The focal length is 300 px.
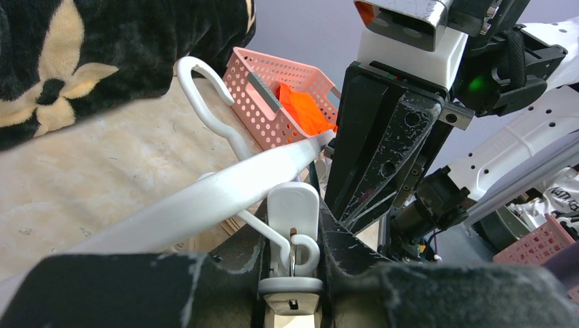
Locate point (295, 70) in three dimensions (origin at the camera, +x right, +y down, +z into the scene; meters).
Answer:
(0.002, -0.203, 0.642)

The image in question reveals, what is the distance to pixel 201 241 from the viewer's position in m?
0.305

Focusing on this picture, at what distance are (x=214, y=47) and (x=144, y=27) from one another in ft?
0.609

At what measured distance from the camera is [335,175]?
19.1 cm

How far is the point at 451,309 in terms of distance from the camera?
0.098 feet

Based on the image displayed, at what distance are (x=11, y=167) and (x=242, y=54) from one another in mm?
352

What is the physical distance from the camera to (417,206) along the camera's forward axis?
20.97 inches

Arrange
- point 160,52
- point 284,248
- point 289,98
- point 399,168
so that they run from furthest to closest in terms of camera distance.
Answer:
point 289,98, point 160,52, point 399,168, point 284,248

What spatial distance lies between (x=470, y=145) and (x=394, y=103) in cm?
72.4

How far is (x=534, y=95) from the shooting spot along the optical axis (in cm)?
25.1

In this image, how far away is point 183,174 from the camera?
35.3cm

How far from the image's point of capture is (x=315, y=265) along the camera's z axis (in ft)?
0.308

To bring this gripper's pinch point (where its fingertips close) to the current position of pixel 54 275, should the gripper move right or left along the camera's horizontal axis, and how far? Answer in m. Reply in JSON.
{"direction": "left", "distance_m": 0.027}

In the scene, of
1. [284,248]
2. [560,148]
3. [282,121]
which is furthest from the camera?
[560,148]

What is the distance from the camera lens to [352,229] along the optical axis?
211 millimetres

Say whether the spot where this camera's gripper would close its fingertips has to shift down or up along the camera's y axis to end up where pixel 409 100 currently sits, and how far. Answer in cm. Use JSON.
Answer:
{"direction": "up", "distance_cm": 5.4}

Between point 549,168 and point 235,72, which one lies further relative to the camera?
point 549,168

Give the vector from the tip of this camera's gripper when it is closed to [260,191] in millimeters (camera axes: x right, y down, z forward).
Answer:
(-11, -11, -55)

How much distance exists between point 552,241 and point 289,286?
2.647 feet

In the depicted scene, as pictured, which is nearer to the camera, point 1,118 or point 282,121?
point 1,118

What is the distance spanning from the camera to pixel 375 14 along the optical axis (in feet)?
0.474

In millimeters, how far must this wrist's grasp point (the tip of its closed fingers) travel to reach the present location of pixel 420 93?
91

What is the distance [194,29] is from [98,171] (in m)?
0.227

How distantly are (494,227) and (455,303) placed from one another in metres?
0.977

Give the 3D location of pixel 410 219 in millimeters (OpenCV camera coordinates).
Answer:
(213, 102, 539)

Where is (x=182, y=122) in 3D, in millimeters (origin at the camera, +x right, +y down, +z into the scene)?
(-158, -58, 415)

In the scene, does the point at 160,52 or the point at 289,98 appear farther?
the point at 289,98
